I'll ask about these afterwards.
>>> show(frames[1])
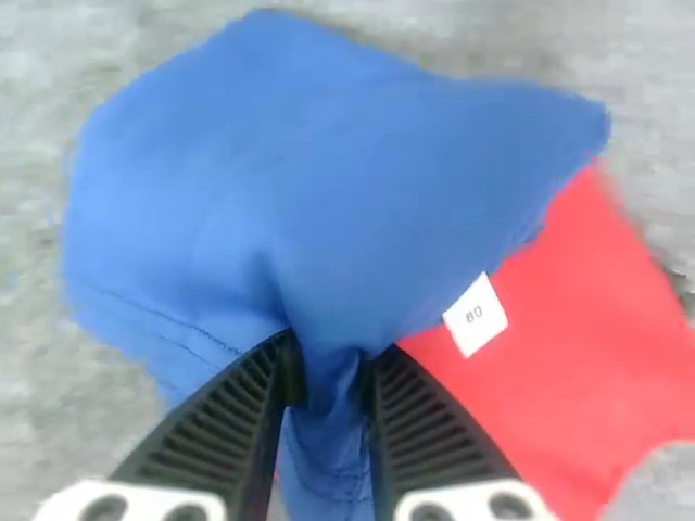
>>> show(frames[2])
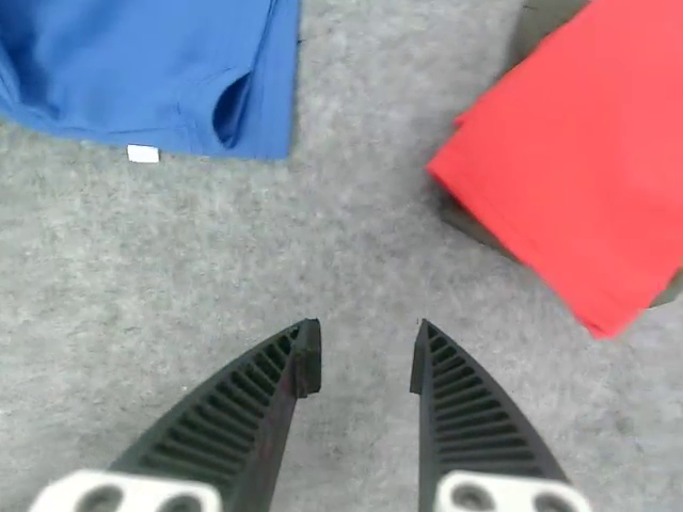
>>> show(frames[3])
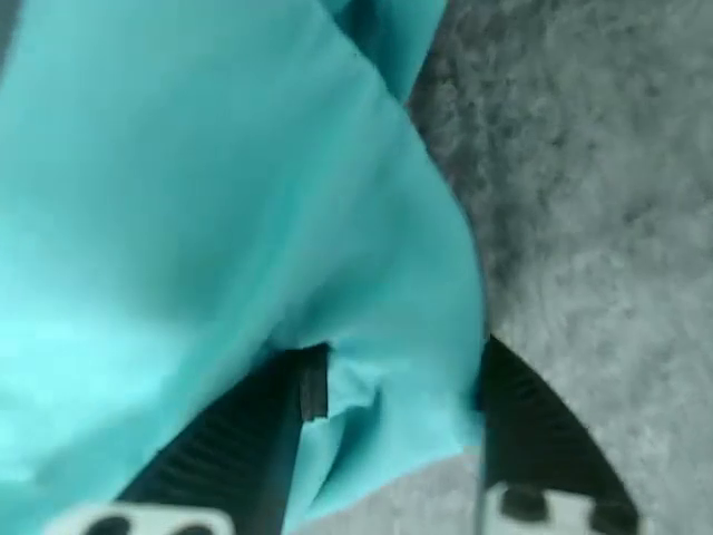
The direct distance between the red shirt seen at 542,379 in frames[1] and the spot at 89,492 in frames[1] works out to 18 cm.
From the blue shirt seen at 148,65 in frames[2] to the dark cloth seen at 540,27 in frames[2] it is 23 cm.
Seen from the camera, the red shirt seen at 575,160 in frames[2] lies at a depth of 27 cm.
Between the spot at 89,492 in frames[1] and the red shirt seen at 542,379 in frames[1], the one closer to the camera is the spot at 89,492 in frames[1].
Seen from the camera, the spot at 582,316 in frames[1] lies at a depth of 21 cm.
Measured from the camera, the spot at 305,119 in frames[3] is 8 cm away.
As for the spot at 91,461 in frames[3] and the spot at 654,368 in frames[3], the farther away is the spot at 654,368 in frames[3].
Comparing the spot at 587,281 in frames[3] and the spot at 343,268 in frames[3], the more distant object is the spot at 587,281 in frames[3].
